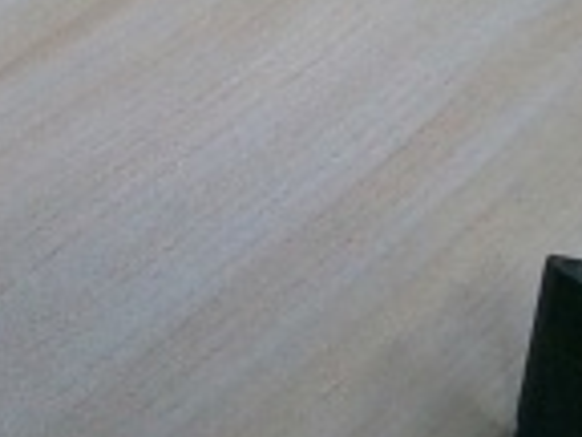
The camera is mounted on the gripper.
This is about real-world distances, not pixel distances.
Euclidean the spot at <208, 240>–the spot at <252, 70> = 3.1 cm.
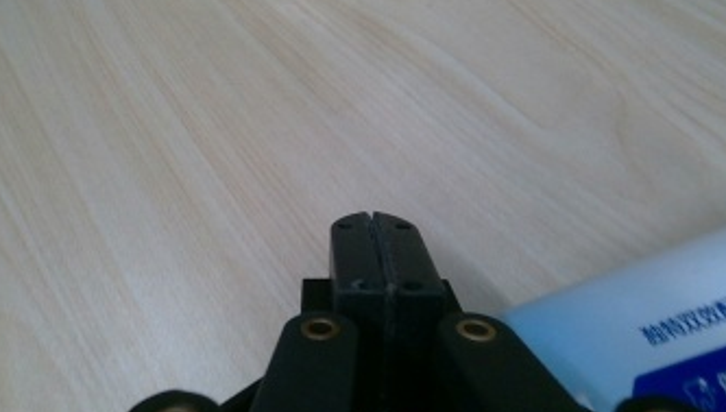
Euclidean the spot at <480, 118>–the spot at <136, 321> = 11.7 cm.
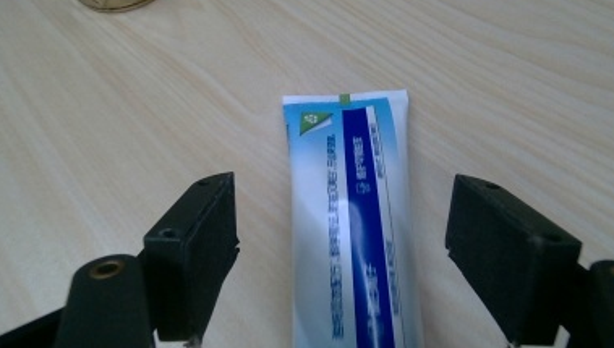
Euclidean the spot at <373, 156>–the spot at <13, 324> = 16.0 cm.
